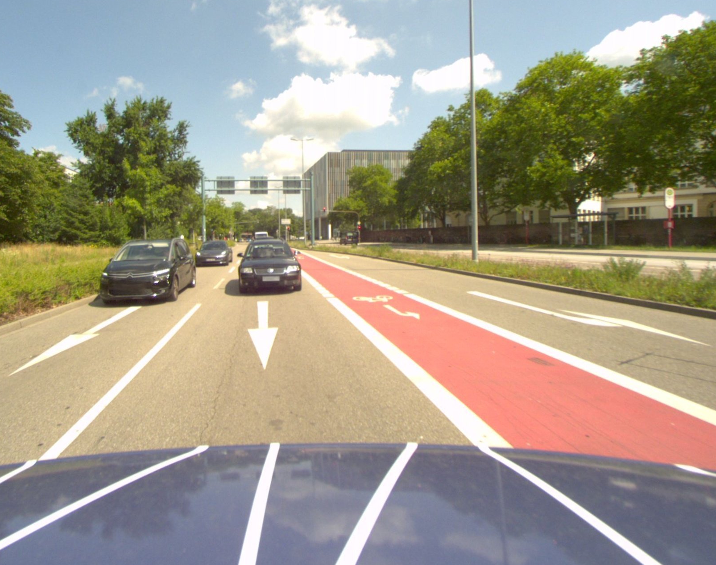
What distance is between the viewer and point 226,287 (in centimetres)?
1321

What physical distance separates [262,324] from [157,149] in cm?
4165

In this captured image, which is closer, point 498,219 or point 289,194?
point 289,194

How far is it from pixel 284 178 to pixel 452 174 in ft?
59.5

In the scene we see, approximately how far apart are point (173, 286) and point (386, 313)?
16.9 feet

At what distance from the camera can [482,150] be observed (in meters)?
42.8

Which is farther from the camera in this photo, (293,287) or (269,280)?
(293,287)

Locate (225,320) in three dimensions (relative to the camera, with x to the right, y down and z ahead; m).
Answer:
(-2.74, 0.79, 8.02)

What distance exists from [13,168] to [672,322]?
28975 millimetres

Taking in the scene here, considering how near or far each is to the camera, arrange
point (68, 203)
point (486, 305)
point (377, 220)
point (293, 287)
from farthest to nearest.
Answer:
point (377, 220), point (68, 203), point (293, 287), point (486, 305)

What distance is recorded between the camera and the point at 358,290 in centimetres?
1188

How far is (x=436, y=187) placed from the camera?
5762cm

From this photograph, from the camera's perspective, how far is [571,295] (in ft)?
32.6

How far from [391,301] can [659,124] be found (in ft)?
121

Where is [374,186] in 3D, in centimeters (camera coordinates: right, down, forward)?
(253, -1832, 7739)

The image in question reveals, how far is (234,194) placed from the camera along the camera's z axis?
37.6 m

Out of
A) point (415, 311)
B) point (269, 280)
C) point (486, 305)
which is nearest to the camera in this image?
point (415, 311)

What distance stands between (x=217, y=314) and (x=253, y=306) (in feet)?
3.74

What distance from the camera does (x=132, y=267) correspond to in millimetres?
8975

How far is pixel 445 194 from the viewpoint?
5097cm

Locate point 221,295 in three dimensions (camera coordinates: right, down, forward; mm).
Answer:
(-3997, 392, 11335)

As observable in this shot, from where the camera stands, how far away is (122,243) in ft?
117

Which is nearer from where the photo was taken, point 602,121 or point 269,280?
point 269,280
